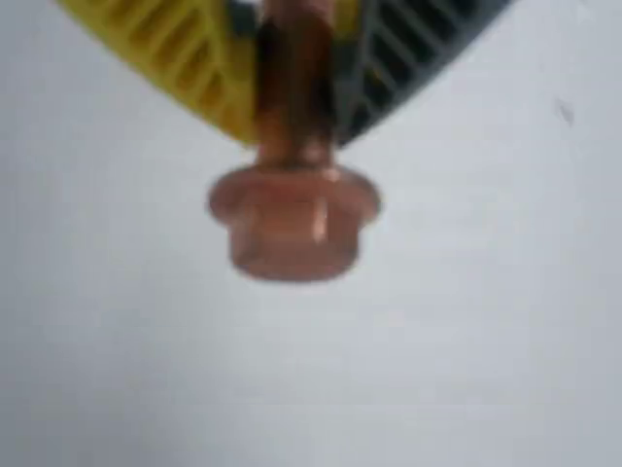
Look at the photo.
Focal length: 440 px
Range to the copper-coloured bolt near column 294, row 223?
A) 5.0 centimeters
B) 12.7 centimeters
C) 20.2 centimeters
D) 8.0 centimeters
D

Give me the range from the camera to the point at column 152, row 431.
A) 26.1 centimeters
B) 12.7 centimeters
A

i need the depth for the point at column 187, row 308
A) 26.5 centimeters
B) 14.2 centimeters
A

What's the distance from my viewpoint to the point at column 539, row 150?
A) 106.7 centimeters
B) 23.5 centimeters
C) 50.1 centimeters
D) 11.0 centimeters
B

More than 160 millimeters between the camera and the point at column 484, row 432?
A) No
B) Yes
B

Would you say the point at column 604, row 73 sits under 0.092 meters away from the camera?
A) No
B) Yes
A

